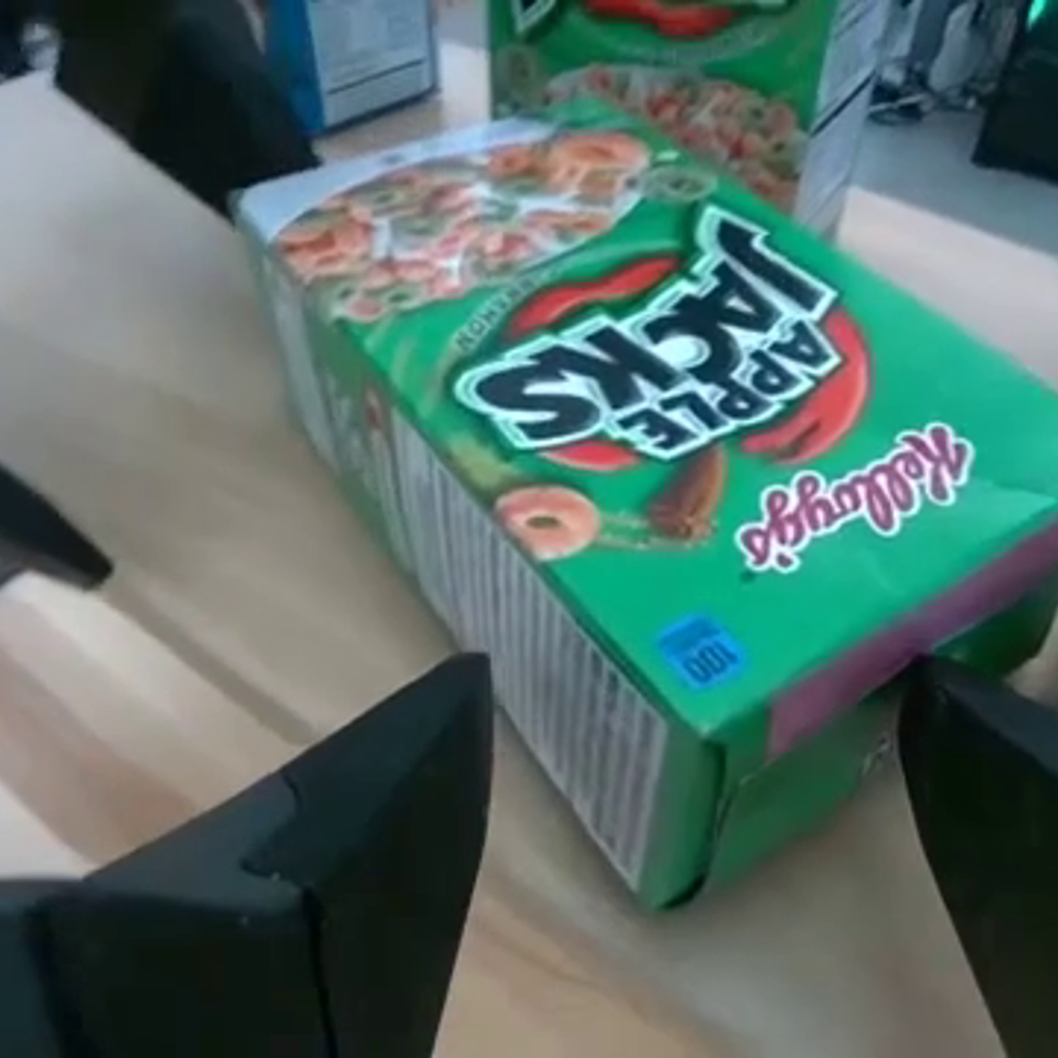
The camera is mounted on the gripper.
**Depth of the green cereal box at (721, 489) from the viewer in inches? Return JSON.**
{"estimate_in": 4.3}

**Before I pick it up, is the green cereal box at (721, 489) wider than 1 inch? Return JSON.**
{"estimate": true}

